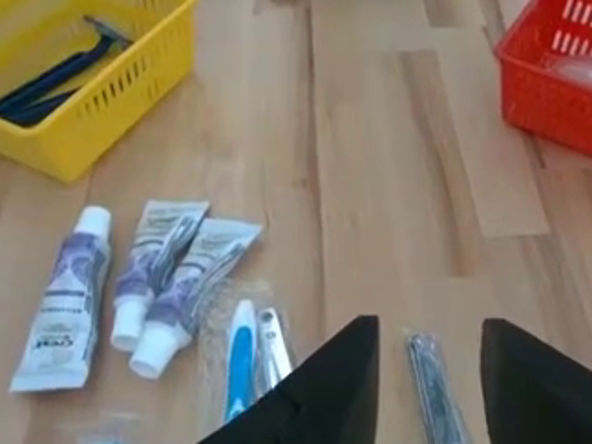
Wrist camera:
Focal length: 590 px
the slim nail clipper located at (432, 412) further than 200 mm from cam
Yes.
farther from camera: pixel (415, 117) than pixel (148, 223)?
Yes.
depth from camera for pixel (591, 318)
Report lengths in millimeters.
295 mm.
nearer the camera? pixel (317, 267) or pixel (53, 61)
Pixel (317, 267).
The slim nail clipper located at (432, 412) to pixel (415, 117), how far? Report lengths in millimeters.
205 mm.
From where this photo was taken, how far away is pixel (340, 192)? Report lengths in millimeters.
362 mm.
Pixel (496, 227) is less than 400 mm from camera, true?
Yes.
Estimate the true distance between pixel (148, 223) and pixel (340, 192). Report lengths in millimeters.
111 mm.
